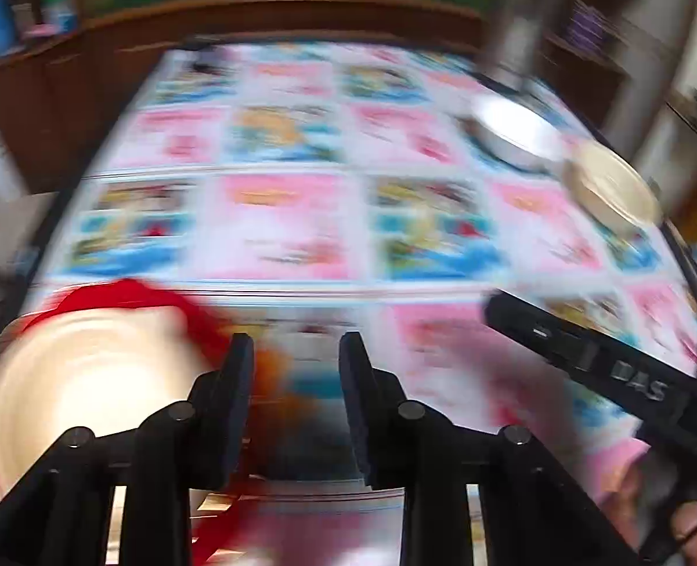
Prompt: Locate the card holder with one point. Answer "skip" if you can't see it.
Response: skip

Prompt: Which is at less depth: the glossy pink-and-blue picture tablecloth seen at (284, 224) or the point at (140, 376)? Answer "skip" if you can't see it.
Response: point at (140, 376)

